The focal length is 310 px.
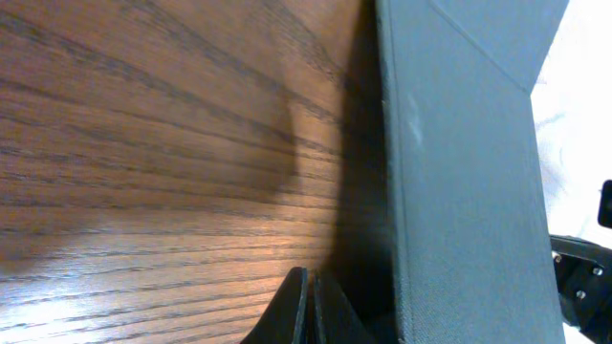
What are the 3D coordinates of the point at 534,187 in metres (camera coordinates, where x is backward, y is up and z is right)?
(-0.195, -0.009, 0.143)

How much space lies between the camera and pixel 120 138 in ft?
0.250

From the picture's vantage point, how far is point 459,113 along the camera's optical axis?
130 millimetres

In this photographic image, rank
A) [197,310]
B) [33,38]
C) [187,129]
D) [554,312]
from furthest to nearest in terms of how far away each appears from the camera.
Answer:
[554,312] → [197,310] → [187,129] → [33,38]

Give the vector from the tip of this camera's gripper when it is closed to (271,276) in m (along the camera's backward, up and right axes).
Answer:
(-0.031, -0.009, -0.014)

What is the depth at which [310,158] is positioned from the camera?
0.119m

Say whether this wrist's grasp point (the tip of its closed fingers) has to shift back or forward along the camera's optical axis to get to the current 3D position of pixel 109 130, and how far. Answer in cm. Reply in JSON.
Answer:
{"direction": "back", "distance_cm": 2.1}

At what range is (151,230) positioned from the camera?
0.089 metres

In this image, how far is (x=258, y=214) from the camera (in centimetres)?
11.2

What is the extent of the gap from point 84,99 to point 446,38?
13.2cm

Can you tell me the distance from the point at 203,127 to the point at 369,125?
0.074 metres

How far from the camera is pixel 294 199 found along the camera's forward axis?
4.74 inches

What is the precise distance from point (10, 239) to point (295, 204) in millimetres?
81

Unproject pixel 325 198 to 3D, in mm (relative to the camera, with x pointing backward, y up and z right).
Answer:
(-132, -11, 7)

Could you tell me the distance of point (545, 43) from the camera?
0.228 metres

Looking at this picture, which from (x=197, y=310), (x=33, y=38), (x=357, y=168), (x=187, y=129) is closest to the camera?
(x=33, y=38)

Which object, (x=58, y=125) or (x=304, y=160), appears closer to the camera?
(x=58, y=125)

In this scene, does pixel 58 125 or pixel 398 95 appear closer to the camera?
pixel 58 125

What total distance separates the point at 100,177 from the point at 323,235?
90 mm

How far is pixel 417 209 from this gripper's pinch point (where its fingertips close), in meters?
0.042

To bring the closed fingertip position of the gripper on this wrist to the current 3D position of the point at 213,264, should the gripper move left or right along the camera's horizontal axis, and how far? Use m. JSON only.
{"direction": "left", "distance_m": 0.032}

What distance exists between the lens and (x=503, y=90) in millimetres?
178

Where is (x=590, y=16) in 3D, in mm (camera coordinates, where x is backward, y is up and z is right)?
(-275, 139, 251)

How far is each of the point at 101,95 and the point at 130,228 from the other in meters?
0.036

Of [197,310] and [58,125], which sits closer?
[58,125]

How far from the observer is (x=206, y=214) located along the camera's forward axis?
0.323 feet

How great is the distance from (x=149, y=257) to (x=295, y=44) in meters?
0.079
